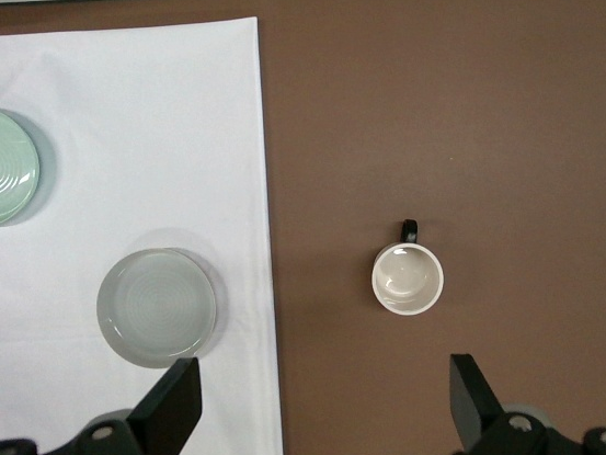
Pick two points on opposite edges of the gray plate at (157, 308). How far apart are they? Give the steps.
Physical span ~ 18.3 cm
Edges: (102, 331), (210, 283)
Span in the image = sqrt((210 - 102)**2 + (331 - 283)**2) = 118 px
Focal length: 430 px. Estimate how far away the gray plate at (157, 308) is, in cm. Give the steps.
Depth = focal length * physical span / span in the image = 430 * 18.3 / 118 = 66.7 cm
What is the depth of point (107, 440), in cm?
10.1
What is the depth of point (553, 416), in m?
0.64
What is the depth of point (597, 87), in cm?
64.0
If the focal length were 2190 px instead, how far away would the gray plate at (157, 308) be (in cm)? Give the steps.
Depth = focal length * physical span / span in the image = 2190 * 18.3 / 118 = 339.6 cm
